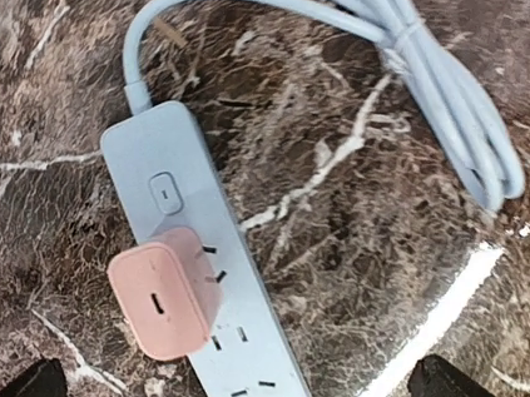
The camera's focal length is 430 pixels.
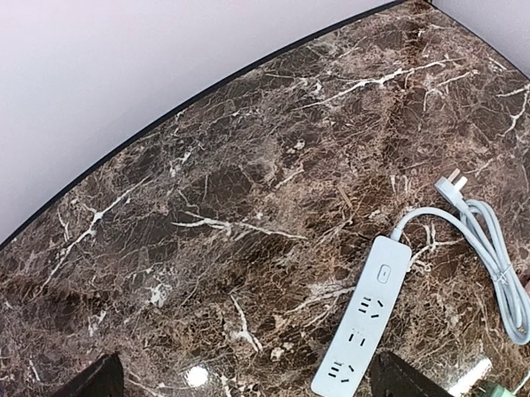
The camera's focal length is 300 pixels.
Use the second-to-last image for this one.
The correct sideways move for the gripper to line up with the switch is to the left.
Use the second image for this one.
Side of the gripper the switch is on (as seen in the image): right
